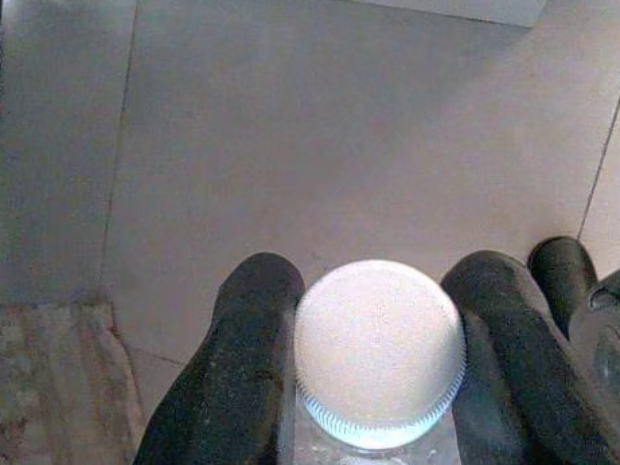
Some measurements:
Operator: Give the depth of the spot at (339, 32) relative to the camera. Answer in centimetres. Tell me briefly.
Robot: Relative to the camera, the spot at (339, 32) sits at a depth of 64.3 cm.
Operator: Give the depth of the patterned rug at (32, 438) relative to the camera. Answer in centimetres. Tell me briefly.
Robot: Relative to the camera, the patterned rug at (32, 438) sits at a depth of 76.2 cm.
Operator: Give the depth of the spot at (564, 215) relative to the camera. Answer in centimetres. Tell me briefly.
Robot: Relative to the camera, the spot at (564, 215) sits at a depth of 59.8 cm.
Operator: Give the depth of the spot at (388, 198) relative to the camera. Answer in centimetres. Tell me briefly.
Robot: Relative to the camera, the spot at (388, 198) sits at a depth of 64.2 cm.
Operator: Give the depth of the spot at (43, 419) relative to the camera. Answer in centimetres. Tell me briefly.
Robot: Relative to the camera, the spot at (43, 419) sits at a depth of 75.8 cm.
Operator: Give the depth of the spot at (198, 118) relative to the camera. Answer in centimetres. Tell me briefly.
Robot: Relative to the camera, the spot at (198, 118) sits at a depth of 69.6 cm.
